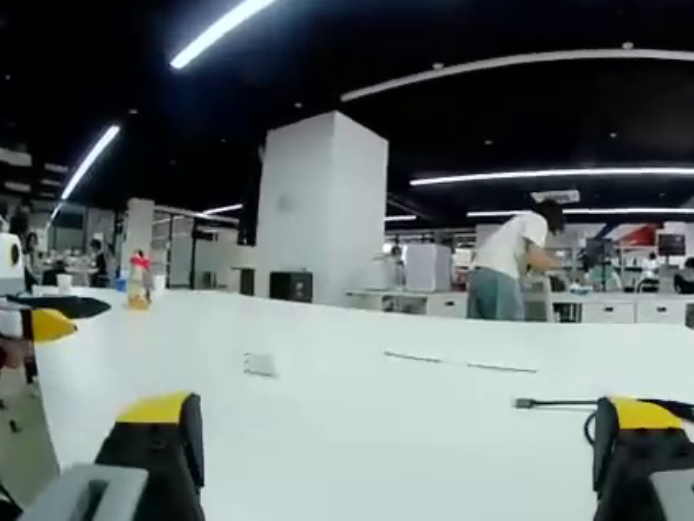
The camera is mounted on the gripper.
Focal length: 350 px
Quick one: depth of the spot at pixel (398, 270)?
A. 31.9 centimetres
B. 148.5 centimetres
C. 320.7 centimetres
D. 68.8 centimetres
C.
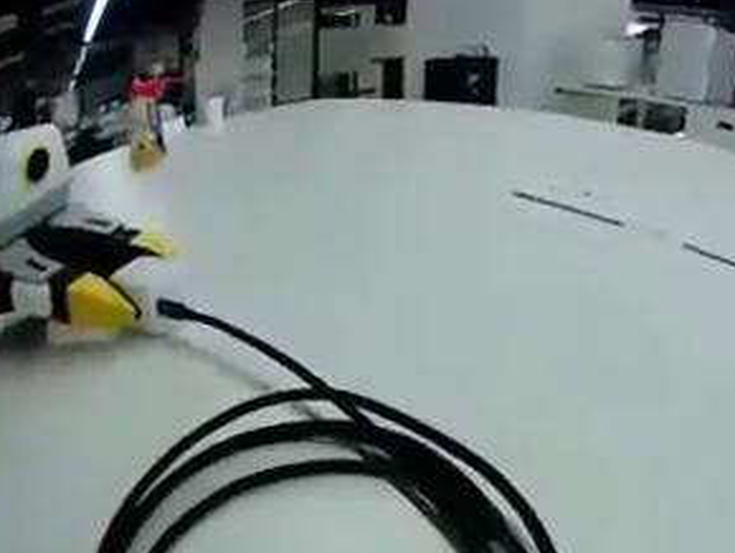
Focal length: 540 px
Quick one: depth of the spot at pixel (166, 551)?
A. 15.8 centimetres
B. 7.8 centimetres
A.
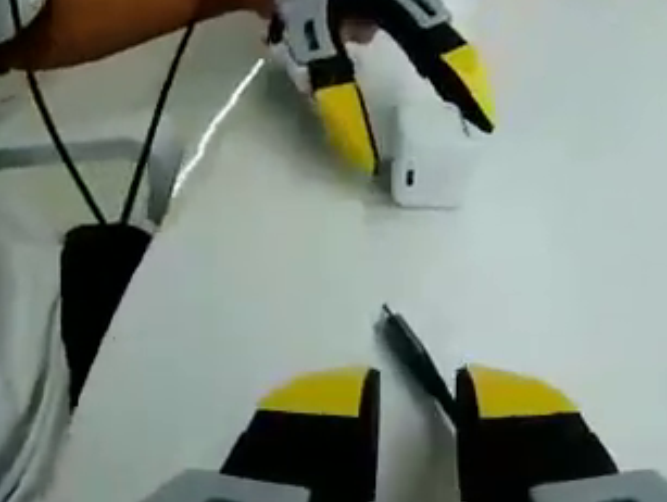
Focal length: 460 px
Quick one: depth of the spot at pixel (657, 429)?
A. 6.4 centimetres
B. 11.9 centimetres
B.
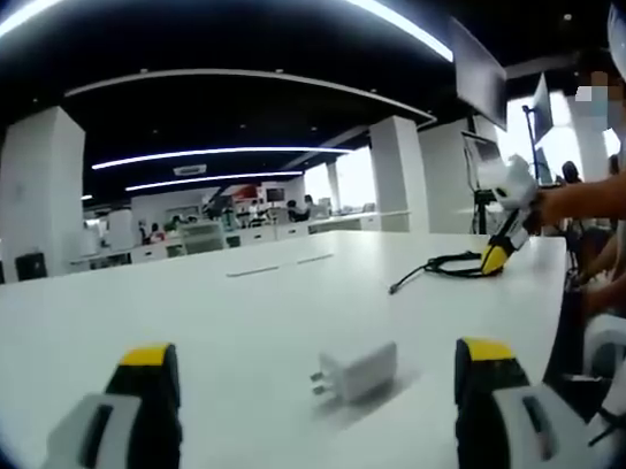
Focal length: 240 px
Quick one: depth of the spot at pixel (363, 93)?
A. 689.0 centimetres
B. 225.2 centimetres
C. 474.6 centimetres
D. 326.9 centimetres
D.
